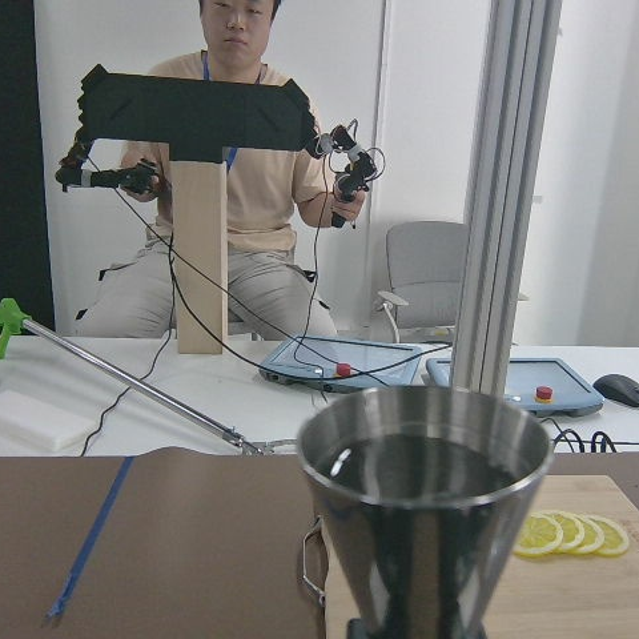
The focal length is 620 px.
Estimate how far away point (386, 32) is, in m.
2.38
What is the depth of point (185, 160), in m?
1.19
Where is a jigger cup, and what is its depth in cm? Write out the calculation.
Position in the image: (420, 519)
Endpoints: (318, 512), (526, 512)
Size in the image = 526 − 318 = 208 px
True size ≈ 6.2 cm
Distance from the camera = focal length × true size / size in the image = 620 × 6.2 / 208 = 18.5 cm
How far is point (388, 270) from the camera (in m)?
2.51
